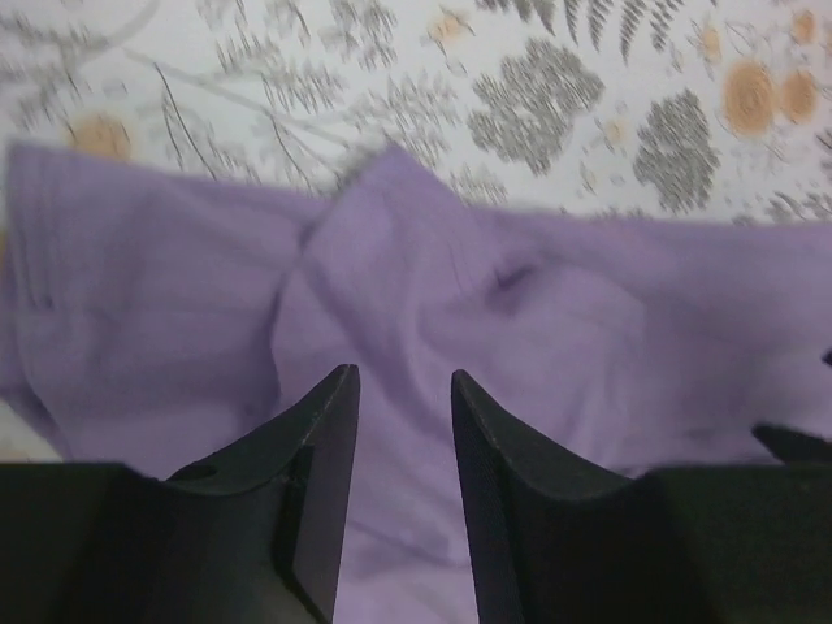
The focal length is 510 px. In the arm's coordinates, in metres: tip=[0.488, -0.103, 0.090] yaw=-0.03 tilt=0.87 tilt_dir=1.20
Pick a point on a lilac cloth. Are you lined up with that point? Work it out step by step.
Lilac cloth: pixel (174, 308)
Spot straight below the gripper: (352, 352)
Gap right in the picture: about -0.065 m
Gap up in the picture: about 0.018 m
Picture right, in the arm's axes = (cos(yaw), sin(yaw)) = (cos(-0.03), sin(-0.03)) = (1.000, -0.030)
Picture up, in the arm's axes = (-sin(yaw), cos(yaw)) = (0.030, 1.000)
Move = gap right * picture right + gap up * picture up = -0.065 * (1.000, -0.030) + 0.018 * (0.030, 1.000) = (-0.064, 0.020) m
New position = tip + move = (0.488, -0.103) + (-0.064, 0.020) = (0.424, -0.083) m
Distance to move = sqrt((-0.064)^2 + 0.020^2) = 0.067 m
Lined up (within 0.02 m)? 0.067 >= 0.02, so no
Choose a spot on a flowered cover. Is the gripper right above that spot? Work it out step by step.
Flowered cover: pixel (599, 109)
Spot straight below the gripper: (352, 352)
Gap right in the picture: about 0.127 m
Gap up in the picture: about 0.111 m
Picture right, in the arm's axes = (cos(yaw), sin(yaw)) = (cos(-0.03), sin(-0.03)) = (1.000, -0.030)
Picture up, in the arm's axes = (-sin(yaw), cos(yaw)) = (0.030, 1.000)
Move = gap right * picture right + gap up * picture up = 0.127 * (1.000, -0.030) + 0.111 * (0.030, 1.000) = (0.130, 0.107) m
New position = tip + move = (0.488, -0.103) + (0.130, 0.107) = (0.618, 0.004) m
Distance to move = sqrt(0.130^2 + 0.107^2) = 0.168 m
Lined up (within 0.02 m)? 0.168 >= 0.02, so no
